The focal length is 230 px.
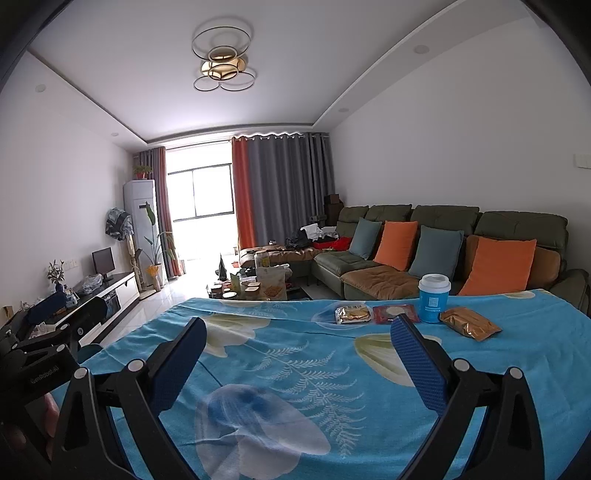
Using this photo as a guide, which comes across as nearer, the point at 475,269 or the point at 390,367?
the point at 390,367

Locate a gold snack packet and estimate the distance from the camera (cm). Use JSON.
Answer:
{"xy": [469, 324], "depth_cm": 26.8}

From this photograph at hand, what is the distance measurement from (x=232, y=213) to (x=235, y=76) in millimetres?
2481

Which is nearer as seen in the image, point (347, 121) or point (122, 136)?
point (122, 136)

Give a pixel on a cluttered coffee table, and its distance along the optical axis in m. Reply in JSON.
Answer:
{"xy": [258, 284], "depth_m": 1.180}

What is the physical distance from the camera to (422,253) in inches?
57.93

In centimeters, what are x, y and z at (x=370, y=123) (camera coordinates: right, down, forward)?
(93.7, -173.6, 249.3)

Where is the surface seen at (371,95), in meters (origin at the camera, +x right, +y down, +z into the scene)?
(0.931, -2.038, 2.249)

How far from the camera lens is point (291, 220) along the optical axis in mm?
3840

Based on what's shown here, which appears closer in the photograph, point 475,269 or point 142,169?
point 475,269

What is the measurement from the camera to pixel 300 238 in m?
2.983

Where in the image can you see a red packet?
(395,313)

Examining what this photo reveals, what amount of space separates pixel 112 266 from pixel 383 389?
10.205 ft

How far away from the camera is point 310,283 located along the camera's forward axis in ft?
8.263

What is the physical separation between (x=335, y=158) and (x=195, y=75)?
105.77 inches

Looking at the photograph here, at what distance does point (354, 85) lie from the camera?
6.654 ft

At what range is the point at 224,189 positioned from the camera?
370.3 cm

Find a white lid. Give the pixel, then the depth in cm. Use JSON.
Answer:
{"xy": [434, 284], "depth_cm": 32.0}

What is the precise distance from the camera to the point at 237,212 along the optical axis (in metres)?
3.592

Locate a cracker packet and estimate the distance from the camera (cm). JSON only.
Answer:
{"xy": [352, 314], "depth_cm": 38.0}

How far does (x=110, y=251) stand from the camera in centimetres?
215.8

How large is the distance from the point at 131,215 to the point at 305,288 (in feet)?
8.897

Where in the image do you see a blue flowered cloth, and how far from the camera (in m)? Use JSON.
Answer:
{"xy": [295, 369], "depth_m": 0.267}
